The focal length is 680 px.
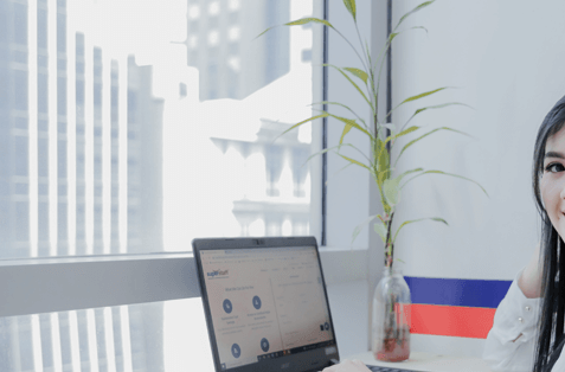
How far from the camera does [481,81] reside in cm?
179

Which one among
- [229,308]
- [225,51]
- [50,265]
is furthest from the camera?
[225,51]

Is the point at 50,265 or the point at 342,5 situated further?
the point at 342,5

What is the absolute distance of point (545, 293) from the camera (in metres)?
1.31

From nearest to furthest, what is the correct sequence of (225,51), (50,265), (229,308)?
(50,265) → (229,308) → (225,51)

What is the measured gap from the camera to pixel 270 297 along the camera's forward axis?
138cm

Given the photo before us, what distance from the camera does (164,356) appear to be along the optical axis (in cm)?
155

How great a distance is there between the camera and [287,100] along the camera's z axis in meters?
1.90

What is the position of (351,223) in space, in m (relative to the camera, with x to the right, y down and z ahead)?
(0.19, 0.10, 1.89)

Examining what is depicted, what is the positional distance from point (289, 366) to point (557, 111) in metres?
0.70

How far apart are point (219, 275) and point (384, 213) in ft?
1.87

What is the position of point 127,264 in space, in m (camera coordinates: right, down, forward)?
(-0.27, 0.14, 1.22)

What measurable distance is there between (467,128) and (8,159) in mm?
1121

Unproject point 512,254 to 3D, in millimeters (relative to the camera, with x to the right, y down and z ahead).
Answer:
(595, 176, 1729)

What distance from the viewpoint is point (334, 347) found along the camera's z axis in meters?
1.50

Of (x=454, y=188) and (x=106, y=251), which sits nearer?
(x=106, y=251)

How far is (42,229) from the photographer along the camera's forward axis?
130 centimetres

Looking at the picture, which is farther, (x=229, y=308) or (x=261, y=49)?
(x=261, y=49)

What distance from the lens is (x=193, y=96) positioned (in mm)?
1618

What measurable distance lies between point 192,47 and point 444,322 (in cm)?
96

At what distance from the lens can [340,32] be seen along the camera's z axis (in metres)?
1.88

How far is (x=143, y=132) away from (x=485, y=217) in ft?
2.92

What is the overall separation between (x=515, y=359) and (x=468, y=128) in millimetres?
631
